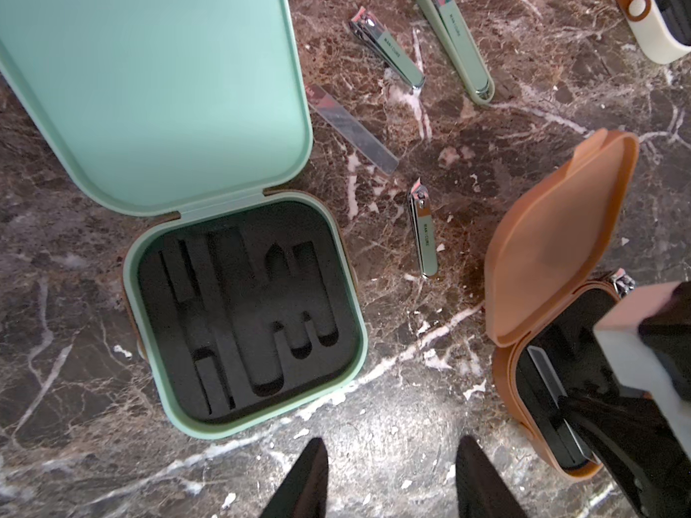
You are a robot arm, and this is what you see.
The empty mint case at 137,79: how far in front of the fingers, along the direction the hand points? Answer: Approx. 9.4 cm.
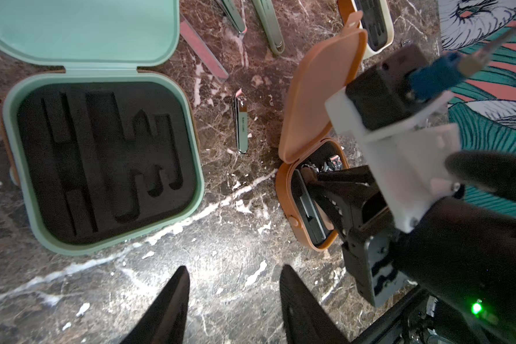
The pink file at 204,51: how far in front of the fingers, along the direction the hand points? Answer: Approx. 15.2 cm.
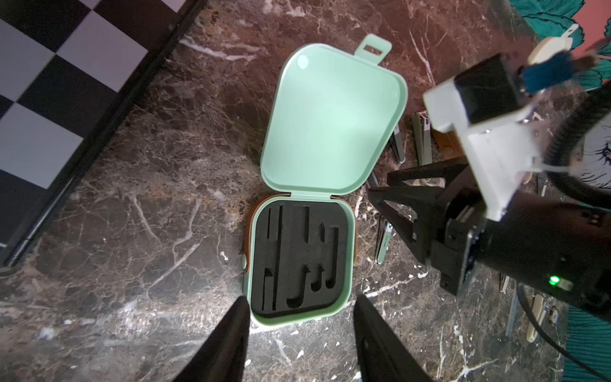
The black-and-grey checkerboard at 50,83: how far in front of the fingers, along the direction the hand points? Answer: Approx. 6.7 cm.
